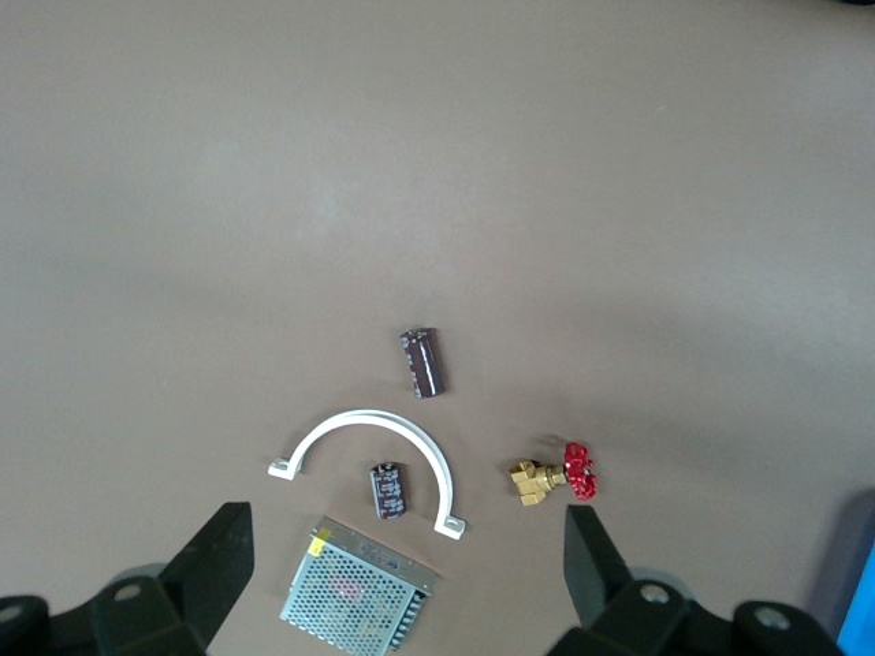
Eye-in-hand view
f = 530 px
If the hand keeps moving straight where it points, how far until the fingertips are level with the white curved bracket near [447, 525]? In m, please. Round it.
0.33 m

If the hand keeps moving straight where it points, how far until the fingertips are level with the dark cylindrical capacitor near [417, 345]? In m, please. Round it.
0.32 m

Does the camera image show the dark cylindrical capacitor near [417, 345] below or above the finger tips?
Above

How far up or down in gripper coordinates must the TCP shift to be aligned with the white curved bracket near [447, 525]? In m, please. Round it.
0.15 m down

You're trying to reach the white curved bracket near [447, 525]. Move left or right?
Right

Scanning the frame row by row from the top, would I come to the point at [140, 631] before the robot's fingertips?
No

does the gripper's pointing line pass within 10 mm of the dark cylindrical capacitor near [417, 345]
No

